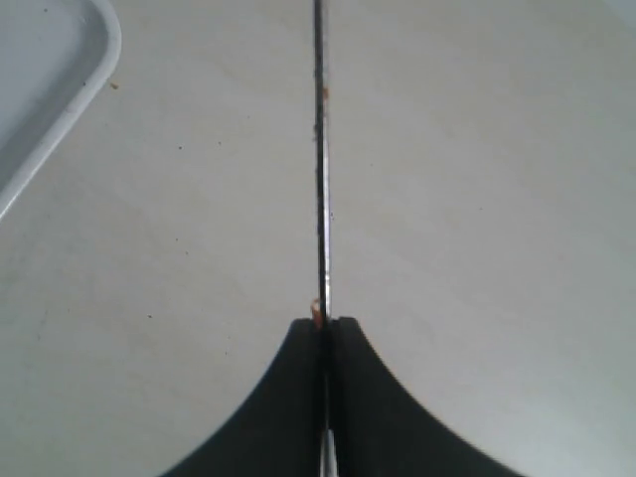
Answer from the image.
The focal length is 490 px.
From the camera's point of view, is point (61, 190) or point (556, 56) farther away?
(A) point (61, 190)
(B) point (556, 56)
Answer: B
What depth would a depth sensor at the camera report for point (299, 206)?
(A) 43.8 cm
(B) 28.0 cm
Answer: B
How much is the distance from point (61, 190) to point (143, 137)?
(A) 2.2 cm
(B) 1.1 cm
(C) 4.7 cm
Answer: C
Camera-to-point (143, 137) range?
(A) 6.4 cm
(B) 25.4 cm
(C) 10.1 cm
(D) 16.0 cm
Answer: B
